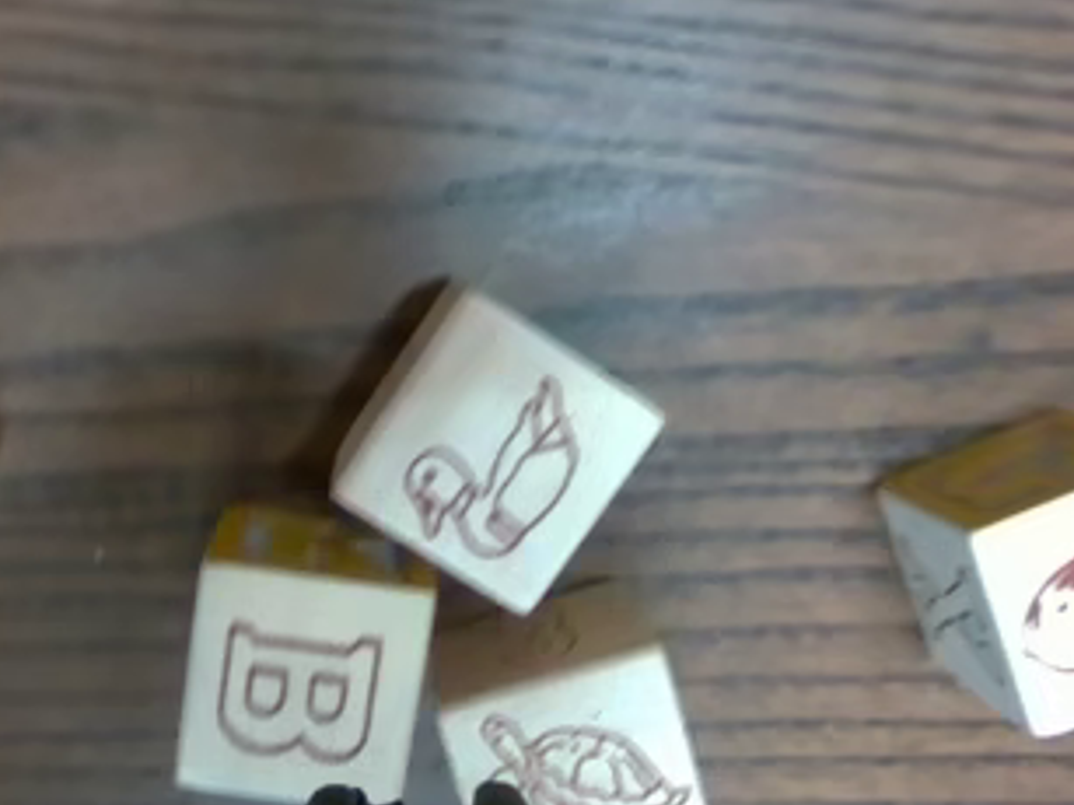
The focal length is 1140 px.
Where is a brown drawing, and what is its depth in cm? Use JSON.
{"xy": [498, 509], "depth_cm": 14.1}
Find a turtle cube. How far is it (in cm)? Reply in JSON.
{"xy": [561, 705], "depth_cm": 14.4}
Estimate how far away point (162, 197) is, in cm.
16.1
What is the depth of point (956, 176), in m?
0.162
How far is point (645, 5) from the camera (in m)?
0.158
